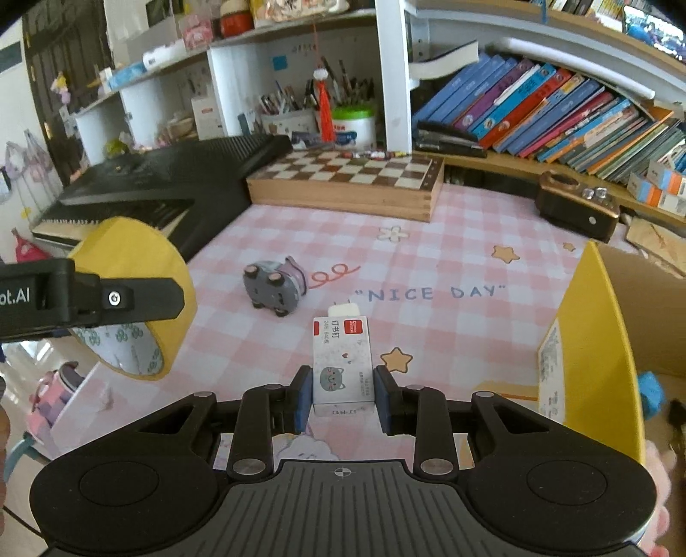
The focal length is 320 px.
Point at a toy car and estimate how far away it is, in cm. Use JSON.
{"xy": [274, 289], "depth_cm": 28.0}
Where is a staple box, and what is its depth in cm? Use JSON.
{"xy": [343, 364], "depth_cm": 12.3}
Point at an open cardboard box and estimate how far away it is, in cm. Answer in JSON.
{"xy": [596, 343], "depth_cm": 13.0}
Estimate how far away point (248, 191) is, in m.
0.48
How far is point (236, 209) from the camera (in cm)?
46.4
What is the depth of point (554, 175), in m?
0.38
